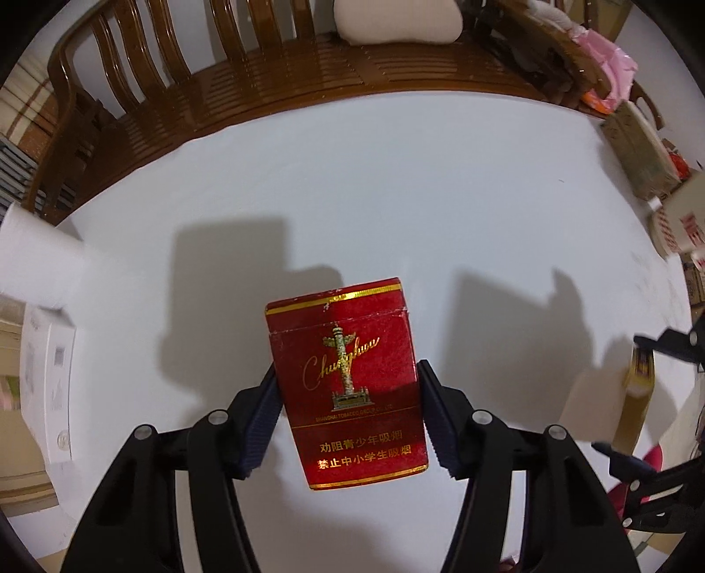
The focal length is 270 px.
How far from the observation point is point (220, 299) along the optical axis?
187 mm

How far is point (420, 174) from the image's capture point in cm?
20.0

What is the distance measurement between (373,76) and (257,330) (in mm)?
678

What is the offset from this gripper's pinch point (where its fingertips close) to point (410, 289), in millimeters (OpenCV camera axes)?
(41, -39, 51)

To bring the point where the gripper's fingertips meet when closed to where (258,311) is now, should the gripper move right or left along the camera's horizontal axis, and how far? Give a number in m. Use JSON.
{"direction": "left", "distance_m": 0.064}

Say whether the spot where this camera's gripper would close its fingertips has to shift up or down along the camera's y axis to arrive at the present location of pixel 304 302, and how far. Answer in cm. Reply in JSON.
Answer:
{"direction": "up", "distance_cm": 3.3}

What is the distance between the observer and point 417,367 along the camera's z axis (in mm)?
110

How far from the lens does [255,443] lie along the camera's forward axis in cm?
7.5

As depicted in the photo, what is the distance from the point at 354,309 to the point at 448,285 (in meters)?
0.104

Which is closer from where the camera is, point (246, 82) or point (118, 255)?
point (118, 255)

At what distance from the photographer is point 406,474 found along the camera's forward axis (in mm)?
99

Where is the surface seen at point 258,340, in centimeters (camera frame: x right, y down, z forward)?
(-6.4, 3.1, 18.0)

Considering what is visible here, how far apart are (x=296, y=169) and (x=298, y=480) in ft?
0.800

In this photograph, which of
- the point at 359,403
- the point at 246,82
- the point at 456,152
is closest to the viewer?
the point at 359,403

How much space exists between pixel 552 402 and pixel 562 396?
1.2cm

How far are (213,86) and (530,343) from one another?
3.237 feet

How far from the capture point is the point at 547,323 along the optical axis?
0.559 ft

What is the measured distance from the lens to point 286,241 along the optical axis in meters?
0.193

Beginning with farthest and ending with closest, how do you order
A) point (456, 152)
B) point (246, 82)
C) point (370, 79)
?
point (246, 82), point (370, 79), point (456, 152)

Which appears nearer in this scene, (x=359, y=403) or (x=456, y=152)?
(x=359, y=403)

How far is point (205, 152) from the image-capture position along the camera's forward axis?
219 millimetres

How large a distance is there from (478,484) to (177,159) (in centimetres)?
33.8

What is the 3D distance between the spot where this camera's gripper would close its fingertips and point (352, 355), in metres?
0.031

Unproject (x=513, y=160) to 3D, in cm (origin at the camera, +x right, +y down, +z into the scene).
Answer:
(15.8, -13.1, 20.1)

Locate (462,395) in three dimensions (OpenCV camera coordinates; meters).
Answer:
(0.042, 0.037, 0.091)

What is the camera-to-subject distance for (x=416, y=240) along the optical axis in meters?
0.189

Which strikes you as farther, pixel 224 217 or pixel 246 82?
pixel 246 82
